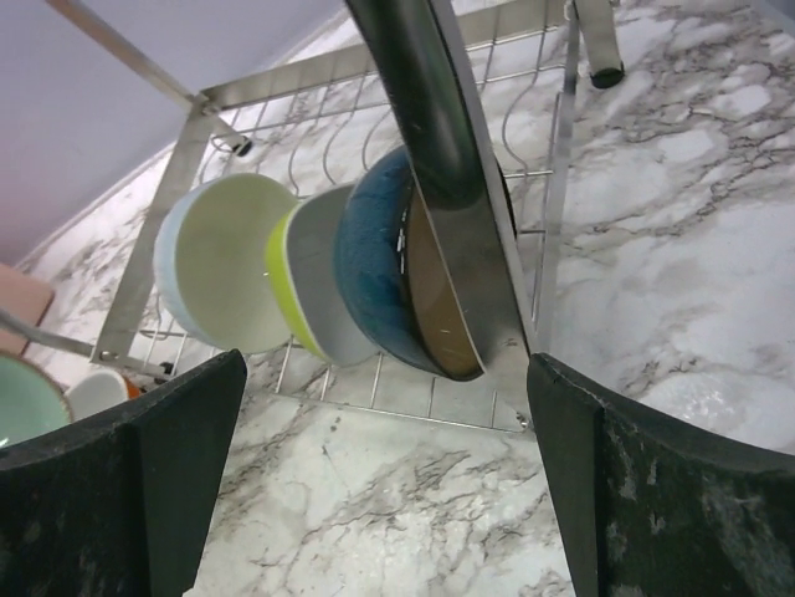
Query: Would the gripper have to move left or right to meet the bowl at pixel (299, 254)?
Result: left
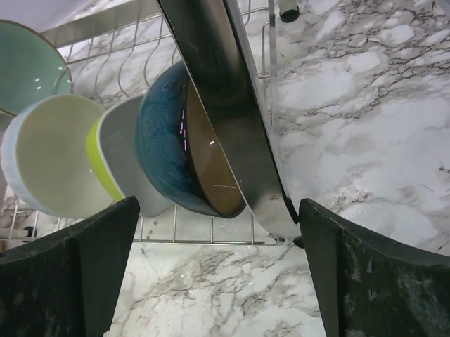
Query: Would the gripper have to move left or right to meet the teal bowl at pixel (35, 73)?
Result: left
